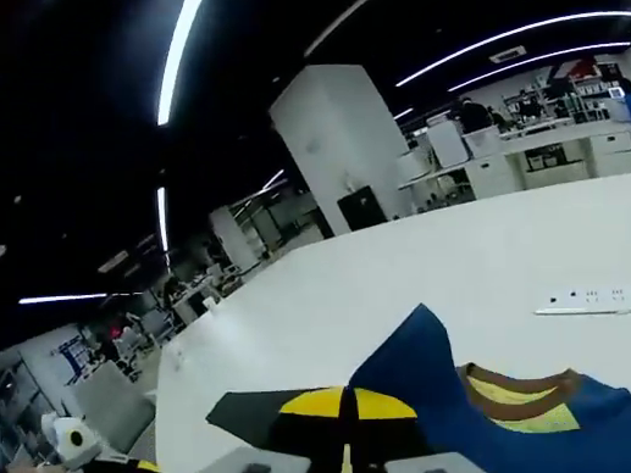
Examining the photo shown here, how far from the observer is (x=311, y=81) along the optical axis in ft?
8.258

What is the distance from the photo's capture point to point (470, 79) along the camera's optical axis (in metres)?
4.160

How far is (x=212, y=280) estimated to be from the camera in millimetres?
4887

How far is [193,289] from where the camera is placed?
444.0cm

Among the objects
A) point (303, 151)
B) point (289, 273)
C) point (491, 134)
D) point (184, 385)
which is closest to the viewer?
point (184, 385)

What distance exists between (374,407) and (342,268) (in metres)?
0.766

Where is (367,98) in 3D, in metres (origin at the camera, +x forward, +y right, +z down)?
(2.749, 0.579, -1.696)

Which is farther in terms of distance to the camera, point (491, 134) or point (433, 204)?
point (433, 204)

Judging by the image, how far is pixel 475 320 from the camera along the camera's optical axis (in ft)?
0.968

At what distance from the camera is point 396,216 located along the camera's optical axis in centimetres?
257.8

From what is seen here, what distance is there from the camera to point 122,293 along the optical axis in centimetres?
466.7

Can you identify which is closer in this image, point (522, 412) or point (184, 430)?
point (522, 412)

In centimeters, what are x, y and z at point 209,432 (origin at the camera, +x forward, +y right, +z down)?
(33.2, -20.4, 33.7)

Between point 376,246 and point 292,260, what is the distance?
28.28 inches

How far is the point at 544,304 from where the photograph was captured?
23.0 centimetres

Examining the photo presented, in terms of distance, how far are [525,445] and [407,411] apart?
0.163 metres

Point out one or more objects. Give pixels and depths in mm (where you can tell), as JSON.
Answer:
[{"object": "white strip", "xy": [618, 296]}, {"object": "brown collar", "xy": [522, 383], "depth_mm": 156}]

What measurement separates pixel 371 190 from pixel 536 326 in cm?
234.4
